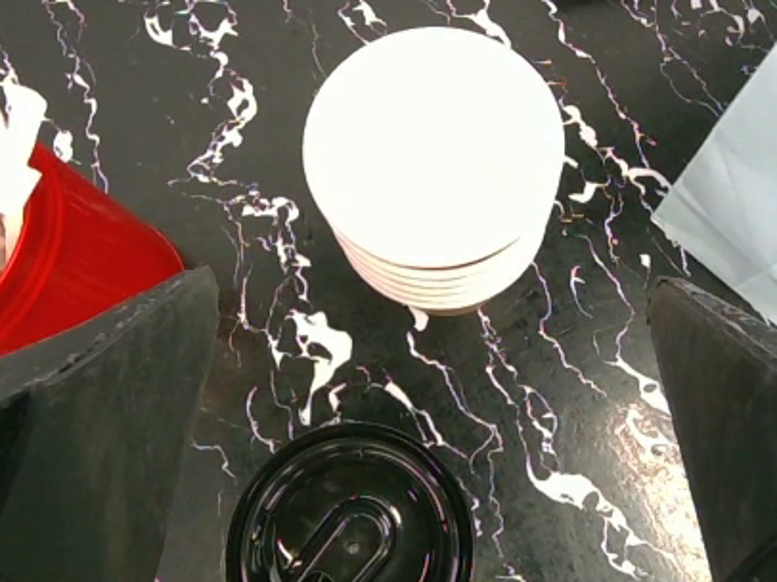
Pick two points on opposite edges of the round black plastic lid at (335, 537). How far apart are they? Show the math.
Real size ≈ 9.2 cm
Edges: (228, 537), (471, 537)
Apparent size = 471 - 228 = 243 px
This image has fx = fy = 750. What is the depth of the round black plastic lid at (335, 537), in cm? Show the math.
Depth = focal length * real size / apparent size = 750 * 9.2 / 243 = 28.4 cm
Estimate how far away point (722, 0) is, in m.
0.45
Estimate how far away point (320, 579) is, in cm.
27.5
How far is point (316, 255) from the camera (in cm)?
40.1
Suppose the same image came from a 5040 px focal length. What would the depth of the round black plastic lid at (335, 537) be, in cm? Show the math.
Depth = focal length * real size / apparent size = 5040 * 9.2 / 243 = 190.8 cm
